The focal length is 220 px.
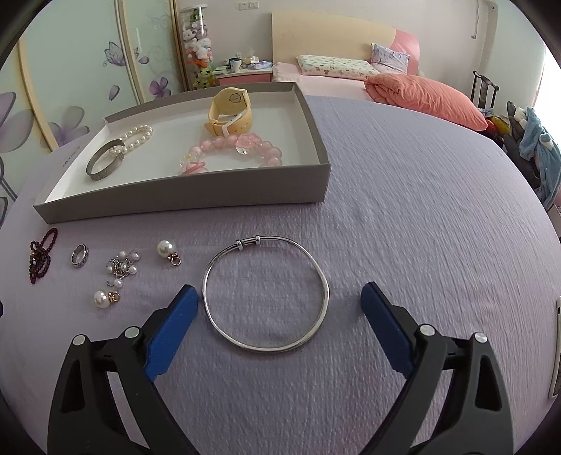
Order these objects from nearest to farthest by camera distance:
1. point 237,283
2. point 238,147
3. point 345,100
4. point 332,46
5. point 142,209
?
1. point 237,283
2. point 142,209
3. point 238,147
4. point 345,100
5. point 332,46

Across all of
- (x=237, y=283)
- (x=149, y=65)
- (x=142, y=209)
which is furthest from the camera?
(x=149, y=65)

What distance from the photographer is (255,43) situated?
1439 millimetres

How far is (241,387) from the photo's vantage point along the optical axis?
8.6 cm

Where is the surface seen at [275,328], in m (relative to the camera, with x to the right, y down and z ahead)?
(-0.003, 0.053, 0.106)

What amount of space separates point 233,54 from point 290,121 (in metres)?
2.02

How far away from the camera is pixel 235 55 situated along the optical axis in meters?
1.52

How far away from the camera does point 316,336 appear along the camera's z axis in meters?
0.10

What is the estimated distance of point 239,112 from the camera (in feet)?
0.79

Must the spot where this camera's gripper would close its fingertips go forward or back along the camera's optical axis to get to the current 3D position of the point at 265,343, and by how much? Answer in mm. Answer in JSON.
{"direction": "back", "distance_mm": 29}

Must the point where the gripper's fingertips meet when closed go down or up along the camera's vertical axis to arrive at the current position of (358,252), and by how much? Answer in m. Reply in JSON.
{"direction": "up", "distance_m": 0.020}

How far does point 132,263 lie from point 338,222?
0.15m

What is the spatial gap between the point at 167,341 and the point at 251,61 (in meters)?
2.06

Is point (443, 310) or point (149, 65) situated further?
point (149, 65)

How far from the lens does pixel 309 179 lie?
136mm

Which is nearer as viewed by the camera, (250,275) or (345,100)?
(250,275)

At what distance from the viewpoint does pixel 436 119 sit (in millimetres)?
296

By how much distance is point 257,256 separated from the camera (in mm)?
132

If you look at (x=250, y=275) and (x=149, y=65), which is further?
(x=149, y=65)

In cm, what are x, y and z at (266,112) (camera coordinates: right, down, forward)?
(-1.8, -14.8, 25.0)

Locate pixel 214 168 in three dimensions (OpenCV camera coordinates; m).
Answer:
(-0.057, -0.052, 0.179)

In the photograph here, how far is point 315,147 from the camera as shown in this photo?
16.5 cm

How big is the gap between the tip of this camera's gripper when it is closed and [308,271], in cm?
1.9

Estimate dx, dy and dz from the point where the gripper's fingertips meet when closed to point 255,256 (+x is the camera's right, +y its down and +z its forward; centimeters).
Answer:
(-1.6, -1.8, 0.2)

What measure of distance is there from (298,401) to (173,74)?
86.31 inches

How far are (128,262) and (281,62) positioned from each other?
6.884 feet

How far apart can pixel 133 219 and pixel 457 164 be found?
369 millimetres
